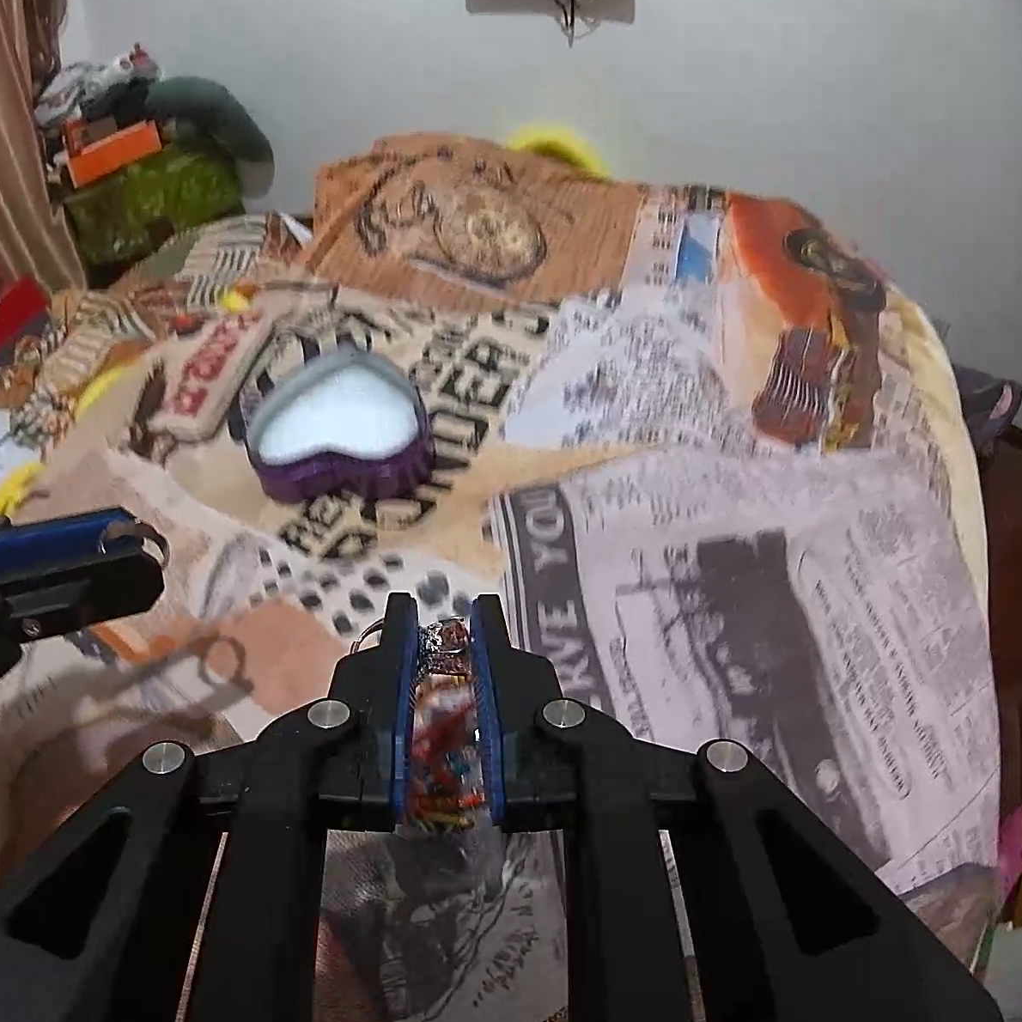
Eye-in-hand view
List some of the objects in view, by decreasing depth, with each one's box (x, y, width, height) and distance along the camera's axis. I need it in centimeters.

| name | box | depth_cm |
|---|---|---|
| green bag | [63, 143, 180, 123] | 124.3 |
| yellow round object | [506, 125, 103, 53] | 114.8 |
| dark green pillow | [145, 76, 128, 86] | 114.5 |
| orange box | [67, 121, 95, 67] | 105.2 |
| purple heart-shaped box | [246, 348, 188, 155] | 27.2 |

